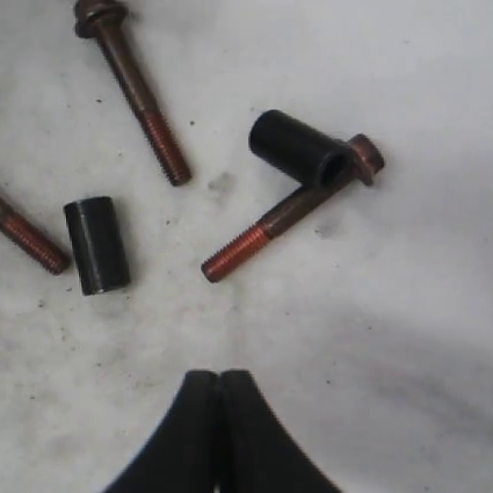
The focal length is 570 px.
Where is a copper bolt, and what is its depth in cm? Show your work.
Pixel: (365, 159)
Endpoints: (218, 281), (376, 148)
Size in the image = √((376 - 218)² + (281 - 148)²) = 207 px
Physical size ≈ 7.3 cm
Distance = focal length × physical size / size in the image = 570 × 7.3 / 207 = 20.1 cm
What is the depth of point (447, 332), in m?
0.20
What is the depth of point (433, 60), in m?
0.20
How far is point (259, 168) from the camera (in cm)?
21.1
